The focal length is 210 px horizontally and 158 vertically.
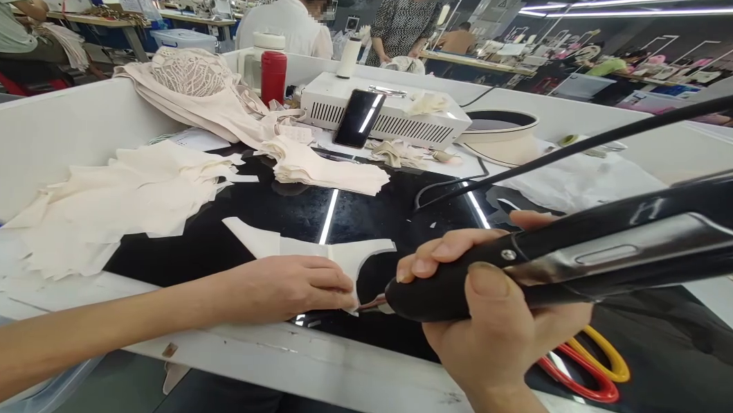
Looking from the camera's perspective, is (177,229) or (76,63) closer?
(177,229)

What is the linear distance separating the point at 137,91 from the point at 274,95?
0.333 m

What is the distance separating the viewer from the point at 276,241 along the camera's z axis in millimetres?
266

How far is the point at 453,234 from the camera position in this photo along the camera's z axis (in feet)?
0.530

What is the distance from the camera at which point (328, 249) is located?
28.4 cm

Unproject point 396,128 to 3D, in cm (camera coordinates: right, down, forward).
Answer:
(6.7, -25.2, 54.8)

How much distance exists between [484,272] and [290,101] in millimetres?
687

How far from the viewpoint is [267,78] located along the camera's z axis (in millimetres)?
467

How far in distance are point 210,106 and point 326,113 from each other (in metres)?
0.280

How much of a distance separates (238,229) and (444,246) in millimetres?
231

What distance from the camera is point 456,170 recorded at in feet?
1.935

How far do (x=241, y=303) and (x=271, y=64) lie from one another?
636 millimetres

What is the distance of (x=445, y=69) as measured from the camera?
2.791 metres

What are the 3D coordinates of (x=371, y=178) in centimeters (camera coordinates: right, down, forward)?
(0.7, -7.0, 43.1)

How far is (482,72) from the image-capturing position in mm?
3072

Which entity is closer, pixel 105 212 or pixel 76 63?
pixel 105 212

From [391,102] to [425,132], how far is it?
137 mm

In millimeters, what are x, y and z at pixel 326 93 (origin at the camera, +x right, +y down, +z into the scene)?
(-90, -348, 470)

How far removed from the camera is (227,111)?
33.5cm

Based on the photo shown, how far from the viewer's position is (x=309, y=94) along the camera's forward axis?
0.457 meters
